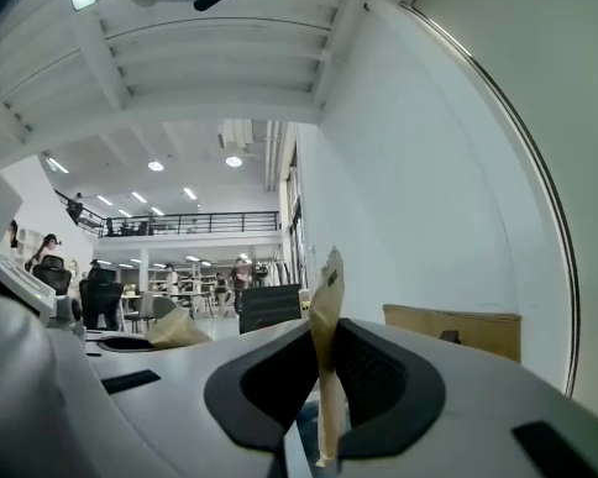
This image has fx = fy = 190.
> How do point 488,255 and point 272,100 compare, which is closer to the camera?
I'd say point 488,255.
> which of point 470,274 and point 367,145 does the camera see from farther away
point 367,145
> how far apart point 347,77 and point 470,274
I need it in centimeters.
It comes to 140.8 centimetres.
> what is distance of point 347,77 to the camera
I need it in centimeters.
101.1 centimetres or so.
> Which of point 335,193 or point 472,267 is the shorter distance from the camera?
Going with point 472,267.
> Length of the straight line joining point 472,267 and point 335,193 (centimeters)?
Somewhere around 110.5 centimetres.
